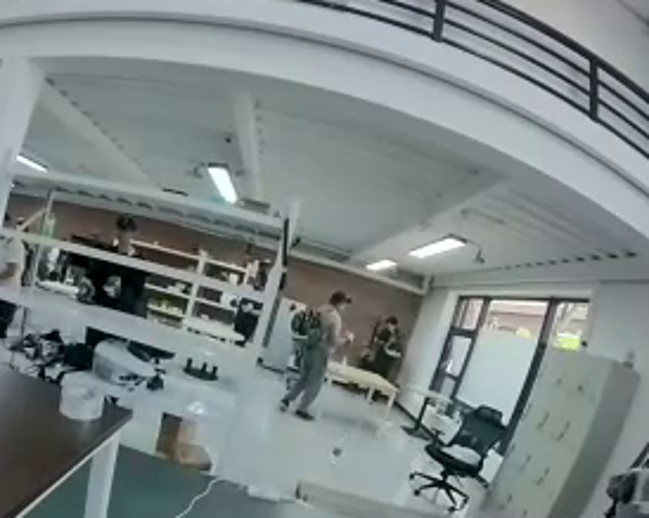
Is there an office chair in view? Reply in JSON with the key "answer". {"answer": "yes"}
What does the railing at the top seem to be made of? The railing seems to be made of metal.
closest to cam between the tape near [81, 393] and the surface at [365, 147]? The tape near [81, 393]
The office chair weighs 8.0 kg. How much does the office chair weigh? 8.0 kg
Estimate the real-world distance between the surface at [474, 483] and the tape near [81, 393]. About 4.71 metres
From this vantage point, how far off is the surface at [474, 483]? About 3.88 metres
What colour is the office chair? The office chair is black.
